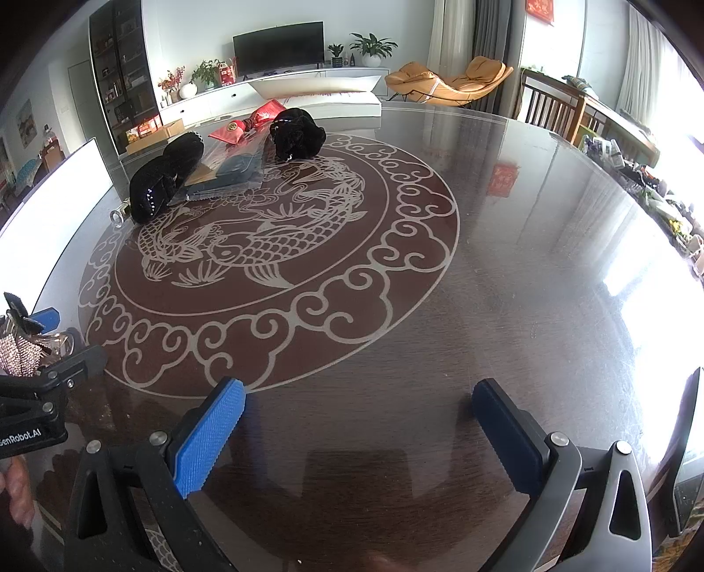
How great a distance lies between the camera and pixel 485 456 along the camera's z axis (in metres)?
0.097

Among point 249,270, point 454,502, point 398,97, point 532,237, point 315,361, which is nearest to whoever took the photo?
point 454,502

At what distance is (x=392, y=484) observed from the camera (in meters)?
0.093

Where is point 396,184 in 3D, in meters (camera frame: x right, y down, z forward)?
(0.036, -0.104, 0.220)

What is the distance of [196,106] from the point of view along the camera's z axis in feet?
6.016

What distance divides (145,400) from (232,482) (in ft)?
0.225

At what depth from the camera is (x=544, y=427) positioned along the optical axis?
101mm

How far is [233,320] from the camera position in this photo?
14.0 cm

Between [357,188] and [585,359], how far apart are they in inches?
8.40

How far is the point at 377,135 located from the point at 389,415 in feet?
1.059

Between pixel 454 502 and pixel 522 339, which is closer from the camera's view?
pixel 454 502

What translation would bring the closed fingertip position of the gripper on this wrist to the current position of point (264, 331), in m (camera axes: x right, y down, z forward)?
(-0.049, -0.022, 0.007)

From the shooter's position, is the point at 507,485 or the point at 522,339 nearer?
the point at 507,485

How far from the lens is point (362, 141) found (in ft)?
0.923

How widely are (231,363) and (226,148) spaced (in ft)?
0.907

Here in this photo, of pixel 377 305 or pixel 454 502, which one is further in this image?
pixel 377 305

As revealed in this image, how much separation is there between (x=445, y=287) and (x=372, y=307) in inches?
1.78

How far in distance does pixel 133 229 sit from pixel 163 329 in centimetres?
15.9

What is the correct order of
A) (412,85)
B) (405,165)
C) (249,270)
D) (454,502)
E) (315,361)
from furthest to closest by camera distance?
(412,85)
(405,165)
(249,270)
(315,361)
(454,502)

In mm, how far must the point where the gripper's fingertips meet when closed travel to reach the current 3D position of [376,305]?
40

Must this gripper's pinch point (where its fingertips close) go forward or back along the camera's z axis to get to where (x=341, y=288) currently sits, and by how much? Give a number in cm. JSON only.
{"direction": "forward", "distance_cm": 2.3}

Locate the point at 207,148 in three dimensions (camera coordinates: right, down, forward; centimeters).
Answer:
(-21.6, -22.5, 30.7)

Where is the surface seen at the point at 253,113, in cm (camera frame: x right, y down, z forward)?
(-13.9, -25.9, 28.6)

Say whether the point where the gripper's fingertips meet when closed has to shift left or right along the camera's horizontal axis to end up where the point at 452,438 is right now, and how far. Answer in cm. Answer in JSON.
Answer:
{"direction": "right", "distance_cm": 4.1}

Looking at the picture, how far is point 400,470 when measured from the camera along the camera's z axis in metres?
0.096

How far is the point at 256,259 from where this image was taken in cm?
16.7

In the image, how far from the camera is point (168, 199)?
0.206 metres
